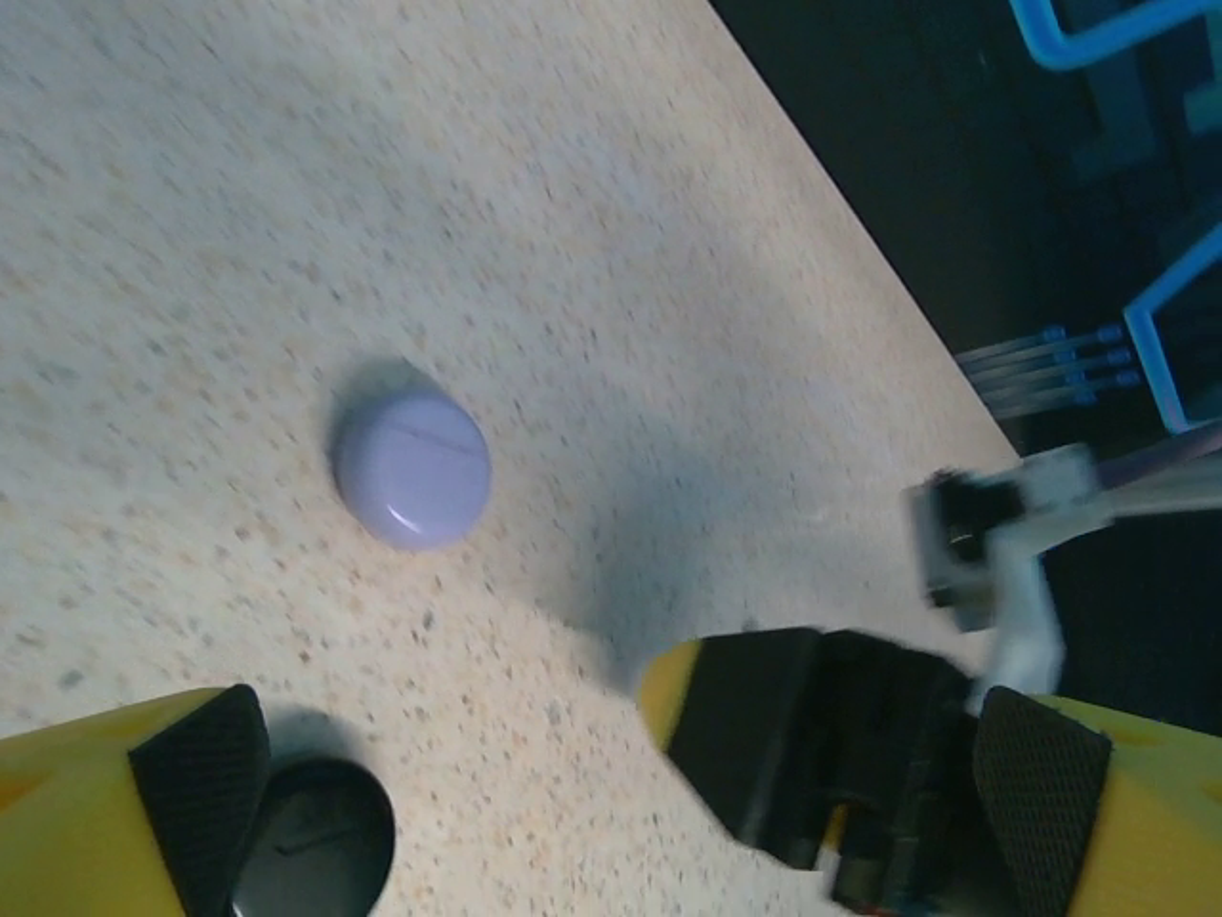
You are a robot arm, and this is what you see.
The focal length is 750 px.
> To lose sight of the black case seen at 316,870 as quickly as possible by panning, which way should the camera go, left or right?
right
> If the goal is to get the lavender case seen at 411,469 farther from the photo's vertical midline, should I tap its left or right side?
right
